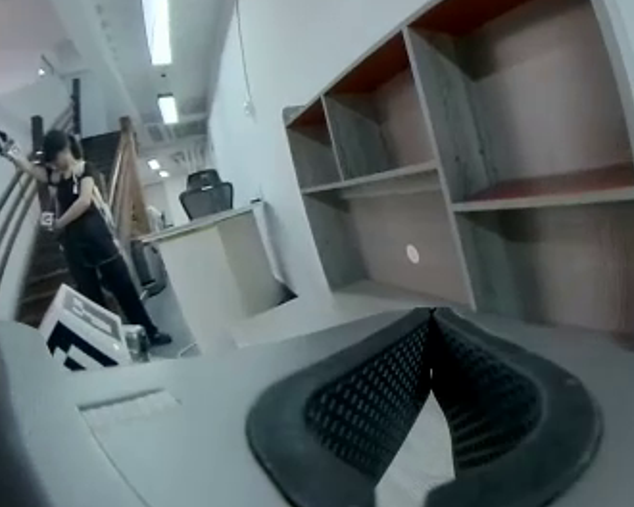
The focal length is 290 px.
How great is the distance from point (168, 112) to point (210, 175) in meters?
1.65

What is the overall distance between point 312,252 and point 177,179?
4659 mm

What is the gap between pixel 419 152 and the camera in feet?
1.79

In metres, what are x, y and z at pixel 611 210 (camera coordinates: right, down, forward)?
(0.373, -0.031, 0.246)

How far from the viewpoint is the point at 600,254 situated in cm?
28.5

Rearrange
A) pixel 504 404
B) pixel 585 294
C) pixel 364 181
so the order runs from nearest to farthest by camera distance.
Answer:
pixel 504 404 → pixel 585 294 → pixel 364 181

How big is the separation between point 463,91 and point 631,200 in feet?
0.98

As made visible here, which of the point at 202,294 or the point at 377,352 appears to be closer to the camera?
the point at 377,352

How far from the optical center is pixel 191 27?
2.41 m

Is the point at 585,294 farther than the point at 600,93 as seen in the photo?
Yes

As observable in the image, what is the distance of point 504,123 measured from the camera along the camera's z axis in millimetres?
343

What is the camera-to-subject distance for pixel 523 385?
0.204 ft

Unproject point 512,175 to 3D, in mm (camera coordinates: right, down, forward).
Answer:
(298, -111, 368)

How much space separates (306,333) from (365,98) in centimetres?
59.6

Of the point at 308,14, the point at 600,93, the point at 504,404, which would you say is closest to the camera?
the point at 504,404

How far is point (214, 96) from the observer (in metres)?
3.14

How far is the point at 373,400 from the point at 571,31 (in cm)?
43.5

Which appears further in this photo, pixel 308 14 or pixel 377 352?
pixel 308 14

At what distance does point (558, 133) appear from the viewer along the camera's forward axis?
272 mm

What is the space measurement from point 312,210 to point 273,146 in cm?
73.4

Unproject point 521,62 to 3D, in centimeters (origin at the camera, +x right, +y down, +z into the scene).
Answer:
(27.3, -26.3, 27.2)

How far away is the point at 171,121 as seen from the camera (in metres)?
3.87

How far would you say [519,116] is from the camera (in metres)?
0.31
